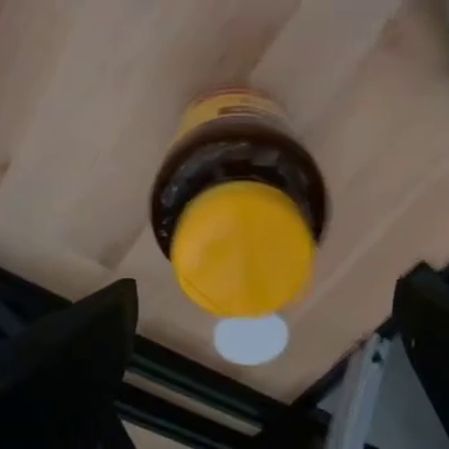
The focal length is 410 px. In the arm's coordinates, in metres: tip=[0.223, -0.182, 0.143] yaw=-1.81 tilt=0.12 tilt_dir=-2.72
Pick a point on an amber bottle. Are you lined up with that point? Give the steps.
Amber bottle: pixel (238, 212)
Where the gripper would land: (261, 258)
Gap right in the picture ≈ -0.007 m
Gap up in the picture ≈ 0.016 m
Picture right, in the arm's axes = (cos(yaw), sin(yaw)) = (cos(-1.81), sin(-1.81)) = (-0.237, -0.972)
Picture up, in the arm's axes = (-sin(yaw), cos(yaw)) = (0.972, -0.237)
Move = gap right × picture right + gap up × picture up = -0.007 × (-0.237, -0.972) + 0.016 × (0.972, -0.237) = (0.017, 0.003) m
Target = tip + move = (0.223, -0.182) + (0.017, 0.003) = (0.240, -0.179) m
Length of the move = √(0.017² + 0.003²) = 0.017 m
Lined up (within 0.02 m)? 0.017 < 0.02, so yes
